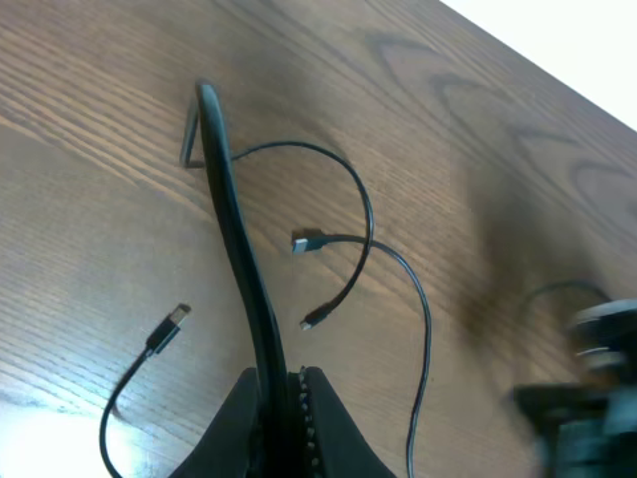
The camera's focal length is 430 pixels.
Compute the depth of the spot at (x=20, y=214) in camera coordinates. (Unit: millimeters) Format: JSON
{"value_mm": 323}
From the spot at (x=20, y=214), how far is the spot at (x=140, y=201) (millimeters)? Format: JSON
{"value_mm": 92}
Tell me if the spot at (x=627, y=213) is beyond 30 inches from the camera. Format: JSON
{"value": false}
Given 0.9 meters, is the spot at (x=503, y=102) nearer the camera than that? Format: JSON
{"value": true}
